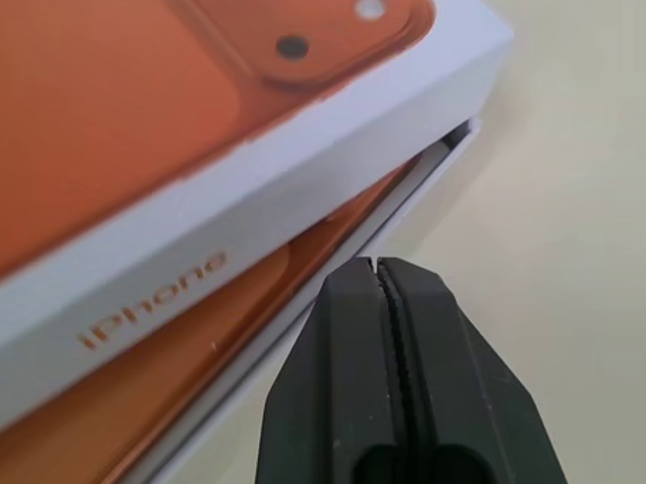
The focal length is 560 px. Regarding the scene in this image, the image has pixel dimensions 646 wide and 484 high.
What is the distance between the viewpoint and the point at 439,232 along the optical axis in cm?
15.9

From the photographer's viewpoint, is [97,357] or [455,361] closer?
[455,361]

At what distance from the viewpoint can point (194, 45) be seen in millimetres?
112

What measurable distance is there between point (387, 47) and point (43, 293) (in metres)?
0.08

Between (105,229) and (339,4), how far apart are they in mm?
68

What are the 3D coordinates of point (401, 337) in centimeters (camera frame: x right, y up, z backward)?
(1.0, -1.2, -7.0)

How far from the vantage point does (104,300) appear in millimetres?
95

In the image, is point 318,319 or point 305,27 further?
point 305,27

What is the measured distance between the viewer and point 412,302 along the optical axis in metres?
0.07

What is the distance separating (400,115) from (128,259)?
6.2 cm

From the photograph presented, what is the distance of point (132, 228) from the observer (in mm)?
95

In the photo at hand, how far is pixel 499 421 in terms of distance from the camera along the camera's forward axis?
61 mm

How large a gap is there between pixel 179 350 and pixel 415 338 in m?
0.07

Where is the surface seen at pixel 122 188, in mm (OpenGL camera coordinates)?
(-35, 9, -98)

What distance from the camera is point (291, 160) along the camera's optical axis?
0.334 ft

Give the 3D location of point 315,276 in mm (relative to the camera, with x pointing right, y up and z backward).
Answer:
(-2, -8, -129)

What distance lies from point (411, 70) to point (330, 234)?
1.62 inches

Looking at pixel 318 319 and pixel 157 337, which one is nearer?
pixel 318 319

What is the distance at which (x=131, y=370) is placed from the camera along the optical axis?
0.380 ft

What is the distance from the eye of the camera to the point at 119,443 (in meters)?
0.11
